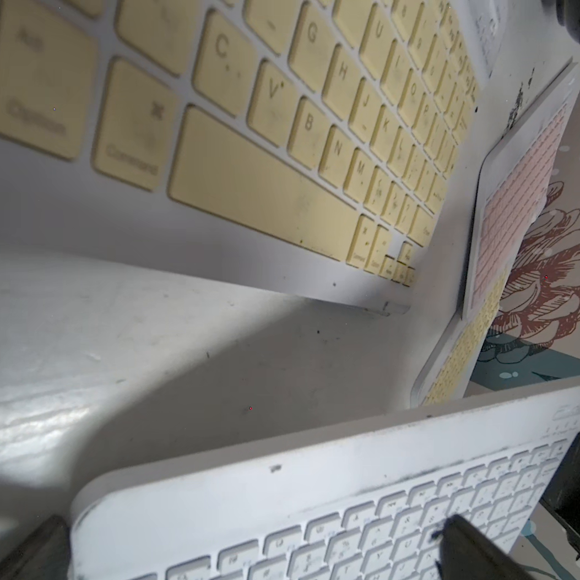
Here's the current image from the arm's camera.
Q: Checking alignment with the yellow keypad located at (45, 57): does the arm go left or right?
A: left
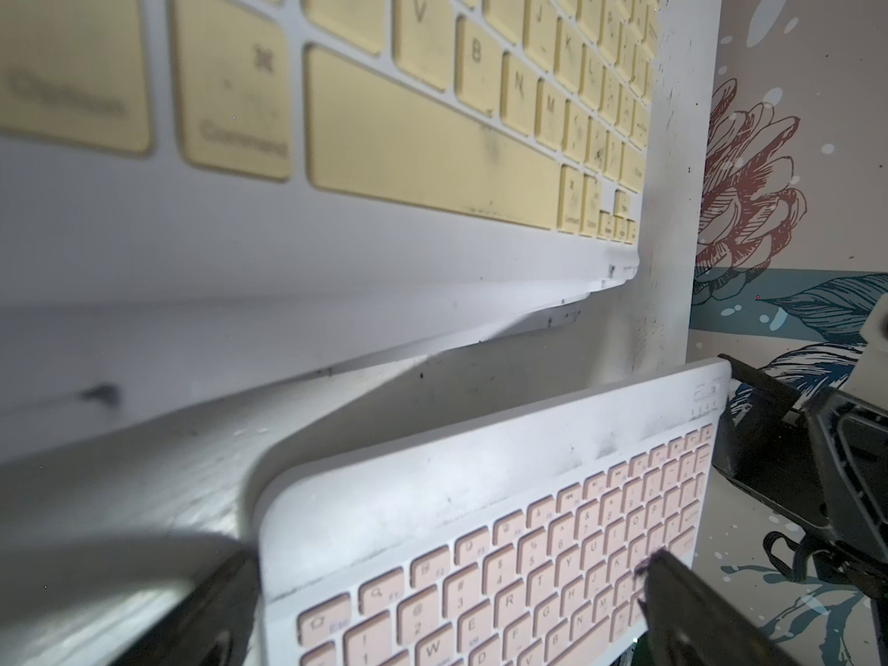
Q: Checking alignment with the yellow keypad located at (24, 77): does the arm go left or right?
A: left
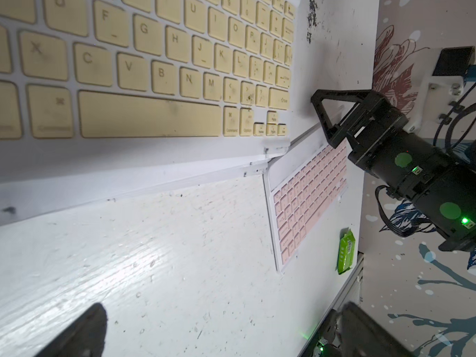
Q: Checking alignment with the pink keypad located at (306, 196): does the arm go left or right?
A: right
